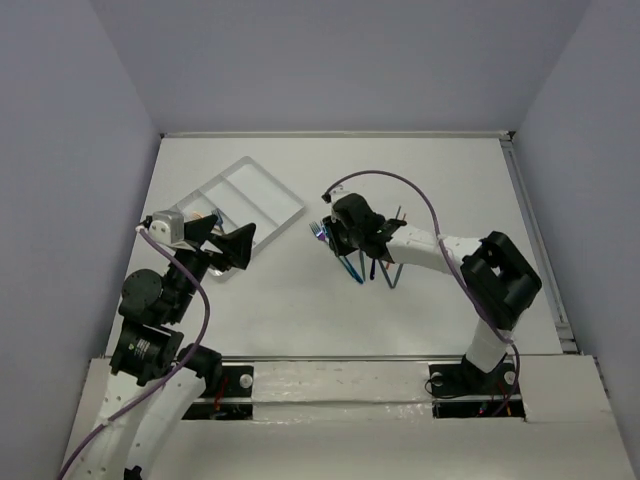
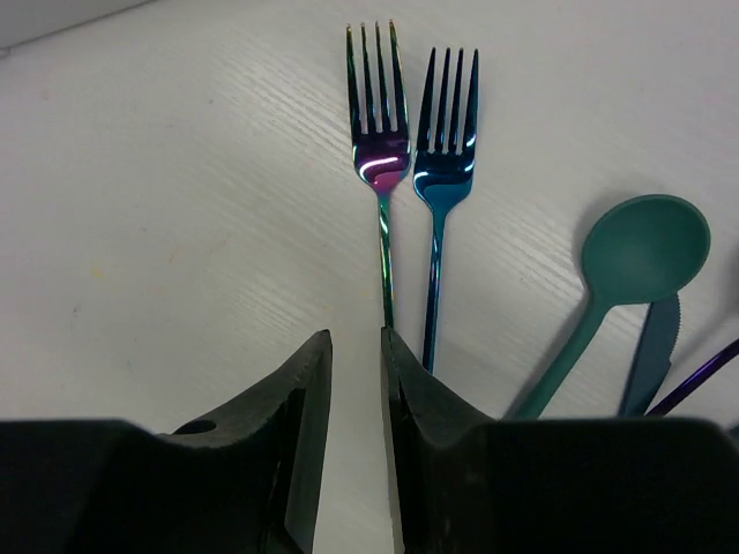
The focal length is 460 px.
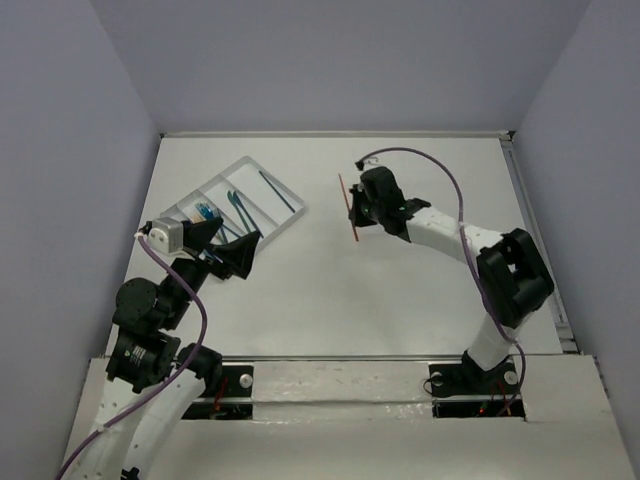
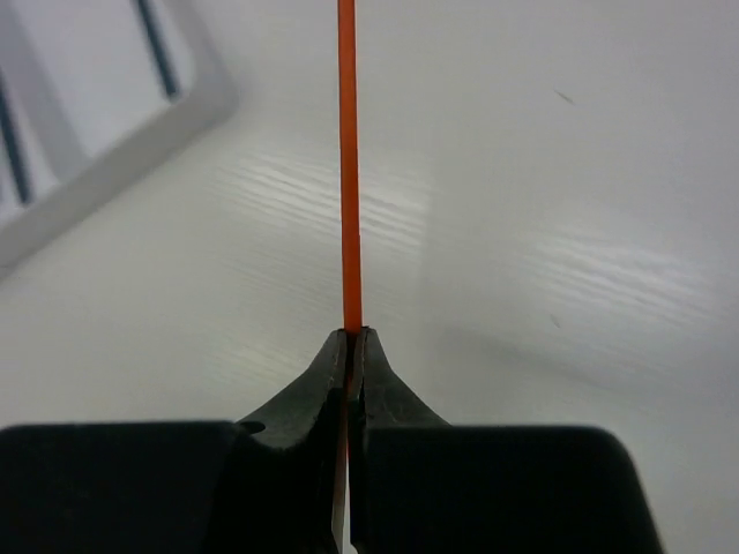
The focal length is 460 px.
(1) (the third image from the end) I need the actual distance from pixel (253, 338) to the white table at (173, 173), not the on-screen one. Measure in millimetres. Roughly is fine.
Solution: about 80 mm
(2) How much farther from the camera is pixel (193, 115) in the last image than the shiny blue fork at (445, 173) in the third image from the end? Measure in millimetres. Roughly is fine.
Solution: 62 mm
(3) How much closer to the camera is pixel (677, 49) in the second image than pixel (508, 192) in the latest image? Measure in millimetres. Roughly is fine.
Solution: 48 mm
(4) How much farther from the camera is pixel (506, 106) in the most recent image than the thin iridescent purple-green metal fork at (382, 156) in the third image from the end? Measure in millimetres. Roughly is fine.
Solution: 34 mm
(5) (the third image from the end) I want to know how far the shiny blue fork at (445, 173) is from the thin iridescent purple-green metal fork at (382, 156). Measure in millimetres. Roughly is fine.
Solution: about 26 mm
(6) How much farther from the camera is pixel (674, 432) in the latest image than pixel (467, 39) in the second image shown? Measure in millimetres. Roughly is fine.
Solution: 29 mm
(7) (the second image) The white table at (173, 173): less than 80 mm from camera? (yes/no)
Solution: no
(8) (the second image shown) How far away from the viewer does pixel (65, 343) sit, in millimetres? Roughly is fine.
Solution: about 211 mm
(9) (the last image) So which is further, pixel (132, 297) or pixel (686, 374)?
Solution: pixel (132, 297)
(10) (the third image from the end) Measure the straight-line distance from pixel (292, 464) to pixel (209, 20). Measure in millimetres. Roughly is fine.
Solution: about 183 mm
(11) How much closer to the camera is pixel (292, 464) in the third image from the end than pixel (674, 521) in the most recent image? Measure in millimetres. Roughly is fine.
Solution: 123 mm
